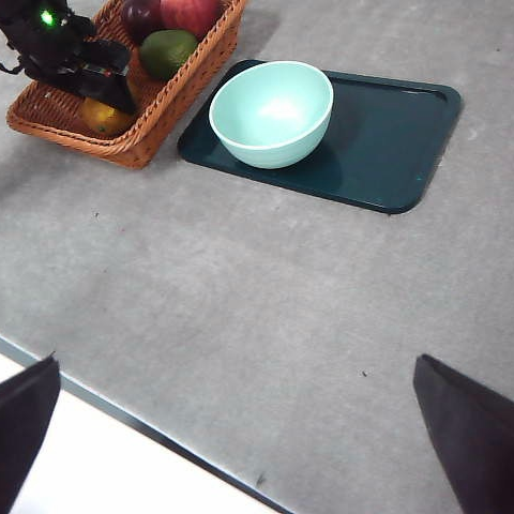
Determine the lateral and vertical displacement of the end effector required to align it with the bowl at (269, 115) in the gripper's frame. 1.4 inches to the right, 1.0 inches up
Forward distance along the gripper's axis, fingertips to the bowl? 16.9 inches
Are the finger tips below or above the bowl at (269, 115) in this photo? below
